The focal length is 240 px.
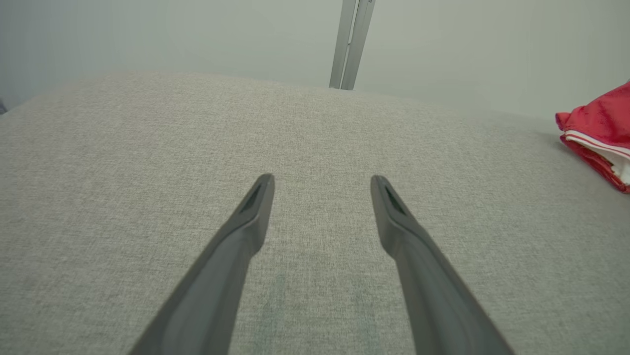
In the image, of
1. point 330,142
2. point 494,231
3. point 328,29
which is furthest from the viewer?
point 328,29

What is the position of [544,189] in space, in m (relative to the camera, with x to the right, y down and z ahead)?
(0.240, 0.022, 0.241)

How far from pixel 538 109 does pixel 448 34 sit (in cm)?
47.9

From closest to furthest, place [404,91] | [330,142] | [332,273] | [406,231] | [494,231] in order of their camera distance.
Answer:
1. [406,231]
2. [332,273]
3. [494,231]
4. [330,142]
5. [404,91]

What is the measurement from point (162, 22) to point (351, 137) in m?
0.635

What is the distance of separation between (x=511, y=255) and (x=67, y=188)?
1.123 feet

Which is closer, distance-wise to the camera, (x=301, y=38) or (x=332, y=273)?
(x=332, y=273)

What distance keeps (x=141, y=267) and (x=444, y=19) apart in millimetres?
795

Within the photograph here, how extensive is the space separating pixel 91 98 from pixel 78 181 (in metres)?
0.158

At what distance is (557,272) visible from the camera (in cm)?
17.0

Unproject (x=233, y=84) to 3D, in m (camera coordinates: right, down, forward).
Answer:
(-0.118, -0.122, 0.344)

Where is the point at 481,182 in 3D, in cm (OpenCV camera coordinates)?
(16.6, 1.4, 23.5)

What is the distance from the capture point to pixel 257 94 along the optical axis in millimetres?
321

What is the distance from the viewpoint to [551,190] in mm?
242

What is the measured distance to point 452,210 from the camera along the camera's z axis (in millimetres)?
202

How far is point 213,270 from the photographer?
65 mm

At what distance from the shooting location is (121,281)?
0.133 meters

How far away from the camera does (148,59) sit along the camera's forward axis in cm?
64.3

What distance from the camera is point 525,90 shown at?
762mm

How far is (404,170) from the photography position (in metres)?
0.232

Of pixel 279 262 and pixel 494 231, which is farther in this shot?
pixel 494 231

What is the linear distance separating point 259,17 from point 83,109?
1.574ft

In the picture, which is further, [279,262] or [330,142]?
[330,142]
